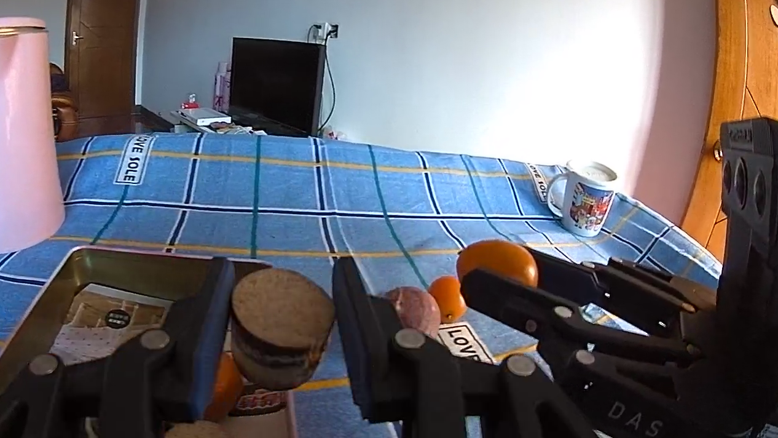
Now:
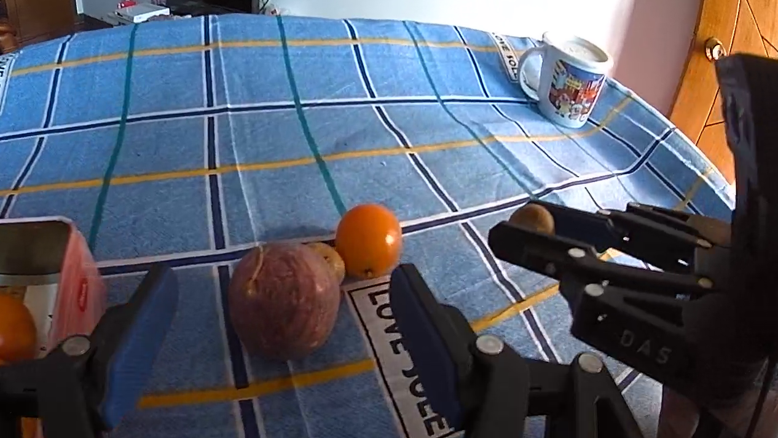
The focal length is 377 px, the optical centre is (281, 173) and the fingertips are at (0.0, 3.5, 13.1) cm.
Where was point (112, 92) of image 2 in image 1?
[243, 187]
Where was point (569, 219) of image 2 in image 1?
[553, 271]
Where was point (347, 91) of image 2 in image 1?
[420, 208]
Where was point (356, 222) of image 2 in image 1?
[442, 285]
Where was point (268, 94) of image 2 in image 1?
[364, 205]
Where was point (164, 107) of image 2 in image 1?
[287, 205]
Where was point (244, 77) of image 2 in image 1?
[346, 191]
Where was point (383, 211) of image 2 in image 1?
[457, 281]
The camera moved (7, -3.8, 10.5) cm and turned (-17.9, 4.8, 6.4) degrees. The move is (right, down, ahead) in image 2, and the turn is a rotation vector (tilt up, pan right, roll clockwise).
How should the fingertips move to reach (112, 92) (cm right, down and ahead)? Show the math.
Same point in image 1: (243, 187)
Lens distortion: too large to triangulate
Depth: about 31.6 cm
Right of the camera: about -15.6 cm
Down from the camera: about -7.4 cm
Offset = (right, down, depth) - fingertips = (-15.6, -7.4, 31.6) - (0.0, 3.5, 13.1) = (-15.6, -10.9, 18.5) cm
Between the fingers? no
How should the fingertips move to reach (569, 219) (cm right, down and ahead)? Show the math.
Same point in image 1: (553, 271)
Lens distortion: too large to triangulate
Depth: about 14.5 cm
Right of the camera: about 14.2 cm
Down from the camera: about 2.3 cm
Offset = (right, down, depth) - fingertips = (14.2, 2.3, 14.5) - (0.0, 3.5, 13.1) = (14.2, -1.2, 1.4) cm
Between the fingers? no
